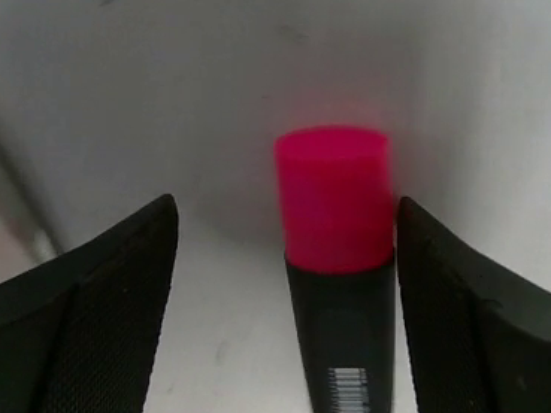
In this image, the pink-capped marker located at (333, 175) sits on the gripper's right.
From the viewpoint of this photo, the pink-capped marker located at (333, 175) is 12.4 centimetres away.
